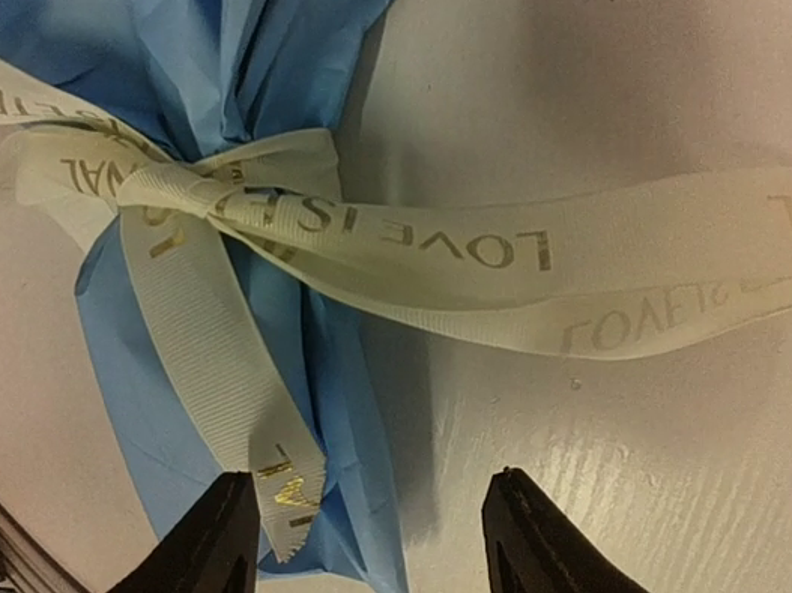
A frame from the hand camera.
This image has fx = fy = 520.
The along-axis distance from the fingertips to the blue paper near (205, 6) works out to 5.4 cm.
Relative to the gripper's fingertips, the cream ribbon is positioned 6.8 cm right, 3.0 cm up and 3.8 cm forward.
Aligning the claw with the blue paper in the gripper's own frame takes 3.8 cm left and 8.7 cm up.
